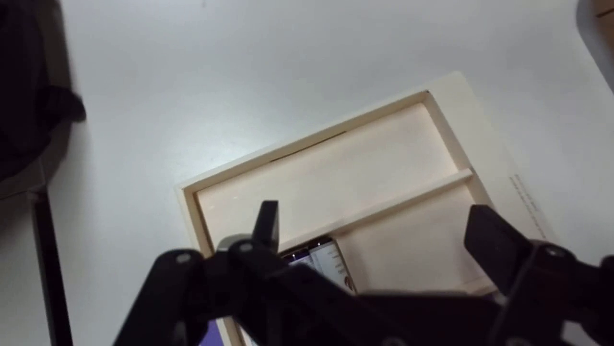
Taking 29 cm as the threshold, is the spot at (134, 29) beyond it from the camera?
Yes.

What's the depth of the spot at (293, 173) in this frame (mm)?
Approximately 337 mm.

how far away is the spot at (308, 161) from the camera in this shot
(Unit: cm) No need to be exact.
Approximately 34 cm.

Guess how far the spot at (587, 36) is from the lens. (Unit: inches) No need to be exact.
Approximately 14 in.

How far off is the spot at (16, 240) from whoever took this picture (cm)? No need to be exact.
Approximately 34 cm.

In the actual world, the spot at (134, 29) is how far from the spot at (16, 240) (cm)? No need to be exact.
Approximately 25 cm.

